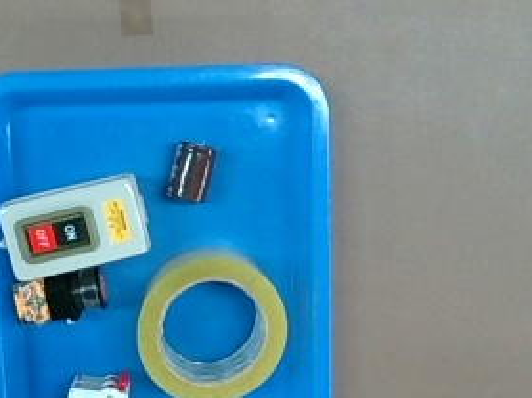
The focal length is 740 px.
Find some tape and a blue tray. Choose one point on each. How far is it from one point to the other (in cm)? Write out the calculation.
Tape: at (192, 379), depth: about 55.8 cm
Blue tray: at (48, 131), depth: about 56.4 cm
Difference across the image: about 21.7 cm
Depth difference = 56.4 - 55.8 = 0.6 cm
Distance = sqrt(difference across the image^2 + depth difference^2) = sqrt(21.7^2 + 0.6^2) = 21.7 cm
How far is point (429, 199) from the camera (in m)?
0.585
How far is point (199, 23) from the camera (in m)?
0.557
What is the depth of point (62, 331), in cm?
58.9
